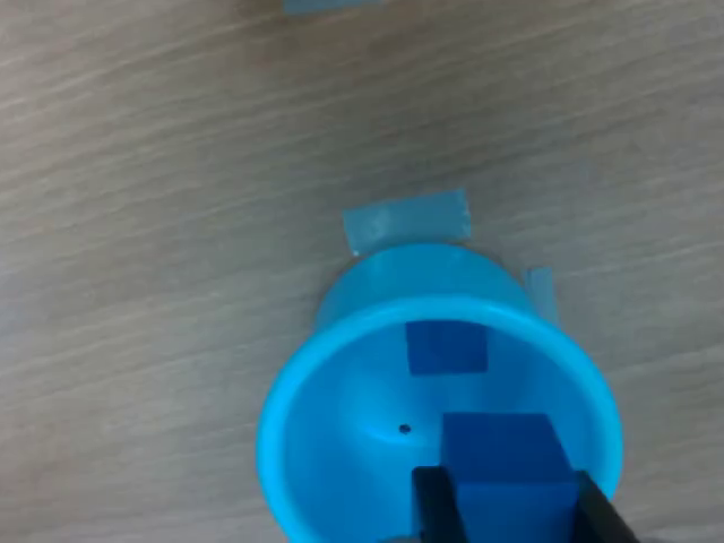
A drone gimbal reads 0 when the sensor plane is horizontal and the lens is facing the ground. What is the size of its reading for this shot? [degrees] 21
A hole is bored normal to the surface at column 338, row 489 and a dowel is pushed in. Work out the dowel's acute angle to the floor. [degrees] 2
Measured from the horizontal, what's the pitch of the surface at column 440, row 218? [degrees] 0
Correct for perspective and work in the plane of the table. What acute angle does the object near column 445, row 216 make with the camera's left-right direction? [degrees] 10
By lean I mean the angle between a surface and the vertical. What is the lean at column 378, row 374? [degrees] 88
